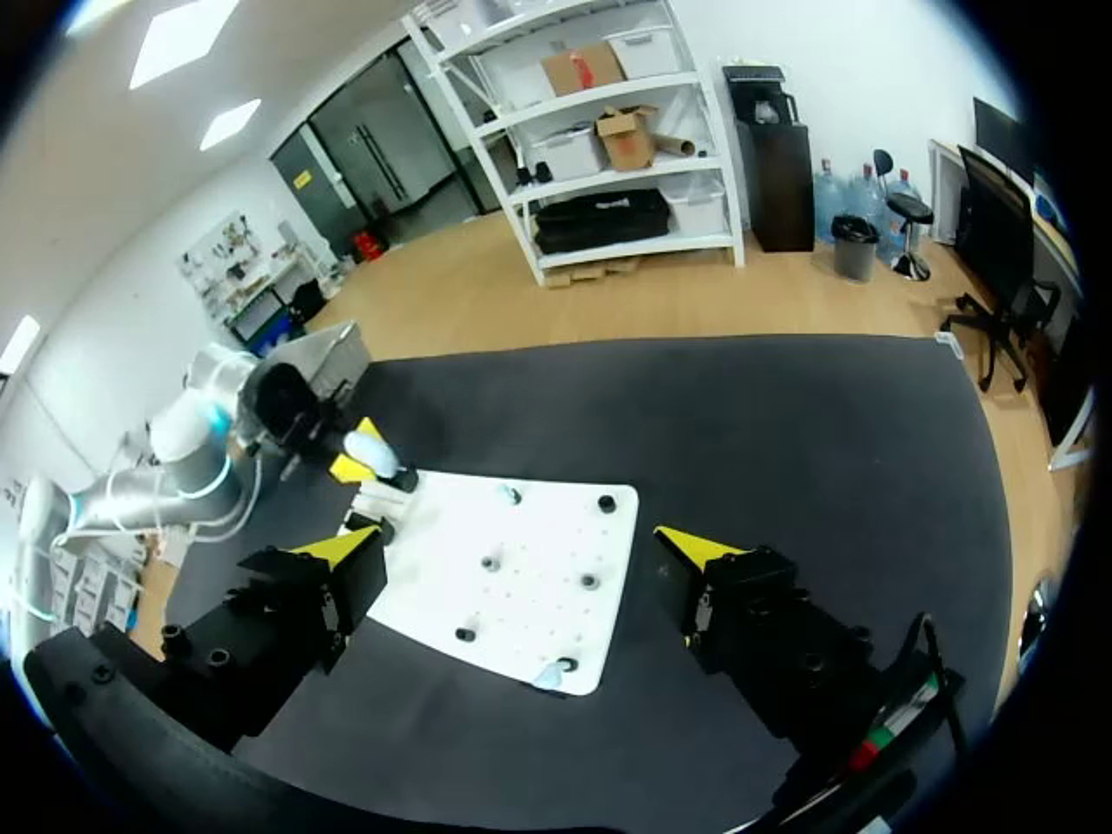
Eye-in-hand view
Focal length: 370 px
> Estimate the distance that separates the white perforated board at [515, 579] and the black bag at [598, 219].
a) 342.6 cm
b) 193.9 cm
b) 193.9 cm
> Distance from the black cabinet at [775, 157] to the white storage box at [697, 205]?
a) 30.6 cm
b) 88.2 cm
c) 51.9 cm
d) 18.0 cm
c) 51.9 cm
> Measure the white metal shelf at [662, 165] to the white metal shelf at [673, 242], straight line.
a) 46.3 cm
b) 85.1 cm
a) 46.3 cm
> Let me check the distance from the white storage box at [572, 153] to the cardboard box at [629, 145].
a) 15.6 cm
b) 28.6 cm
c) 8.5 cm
b) 28.6 cm
